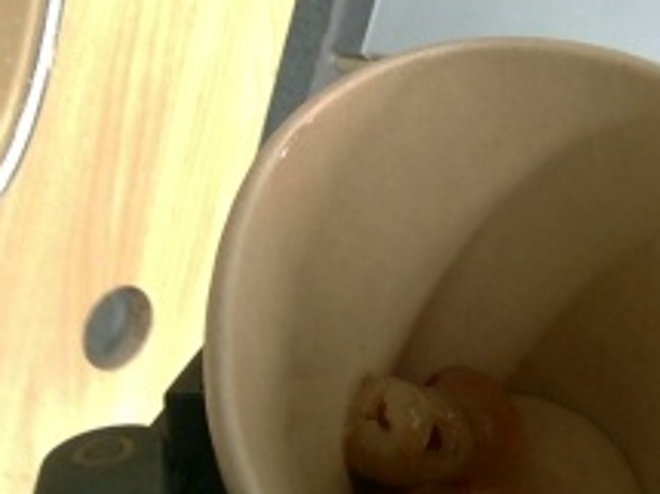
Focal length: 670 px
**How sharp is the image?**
The image is rather soft and blurry, with little fine detail.

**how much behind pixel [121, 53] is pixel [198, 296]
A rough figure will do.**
Roughly 0.09 metres

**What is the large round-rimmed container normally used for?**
Holding drinks

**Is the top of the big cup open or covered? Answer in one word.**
Open

